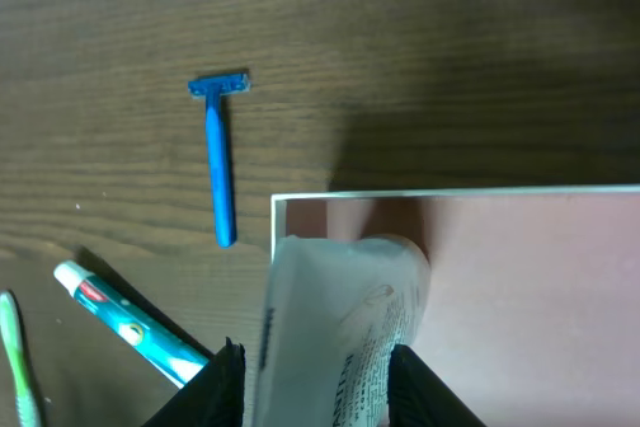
Prompt: Estimate the distance between the fingertips and the toothpaste tube at column 169, row 353. (in metres) Answer in JSON.
Response: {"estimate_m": 0.222}

Prompt: What's the distance from the claw tips to the green toothbrush (metres)? Answer in JSON.
Response: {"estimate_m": 0.347}

Prompt: How far away from the fingertips is the blue razor (metres)? Answer in JSON.
Response: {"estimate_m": 0.227}

